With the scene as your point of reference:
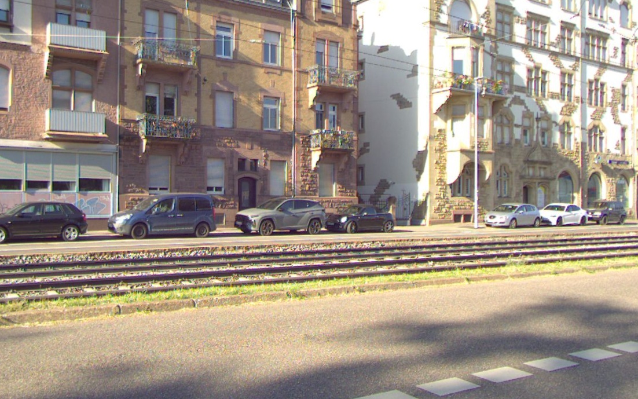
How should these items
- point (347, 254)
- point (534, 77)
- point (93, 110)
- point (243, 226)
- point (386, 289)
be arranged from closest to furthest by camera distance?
point (386, 289)
point (347, 254)
point (93, 110)
point (243, 226)
point (534, 77)

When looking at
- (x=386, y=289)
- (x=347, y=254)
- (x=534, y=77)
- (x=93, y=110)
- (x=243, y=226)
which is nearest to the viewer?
(x=386, y=289)

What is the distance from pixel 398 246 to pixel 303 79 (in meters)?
17.3

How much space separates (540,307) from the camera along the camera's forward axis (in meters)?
8.00

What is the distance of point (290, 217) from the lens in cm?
2611

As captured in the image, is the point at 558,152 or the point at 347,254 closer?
the point at 347,254

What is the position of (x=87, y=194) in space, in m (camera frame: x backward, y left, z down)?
(-24.78, 10.55, -0.21)

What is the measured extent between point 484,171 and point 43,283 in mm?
35129

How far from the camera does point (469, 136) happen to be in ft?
129

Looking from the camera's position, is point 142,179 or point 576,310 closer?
point 576,310

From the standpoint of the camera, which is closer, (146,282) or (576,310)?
(576,310)

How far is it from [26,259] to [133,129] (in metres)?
14.2

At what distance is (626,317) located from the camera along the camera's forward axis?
25.1 feet

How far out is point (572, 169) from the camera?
162 feet

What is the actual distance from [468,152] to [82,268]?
31.8m

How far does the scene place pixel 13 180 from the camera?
27.5 meters

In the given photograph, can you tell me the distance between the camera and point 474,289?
9.12 m

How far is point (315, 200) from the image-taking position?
2719 centimetres

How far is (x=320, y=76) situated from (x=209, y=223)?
523 inches

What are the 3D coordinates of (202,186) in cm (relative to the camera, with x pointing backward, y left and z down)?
(-2843, 592, -65)

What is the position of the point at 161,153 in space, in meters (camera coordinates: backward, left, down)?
(-27.26, 7.77, -2.18)

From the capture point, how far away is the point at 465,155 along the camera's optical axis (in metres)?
39.1

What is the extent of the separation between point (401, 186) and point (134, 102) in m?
20.1
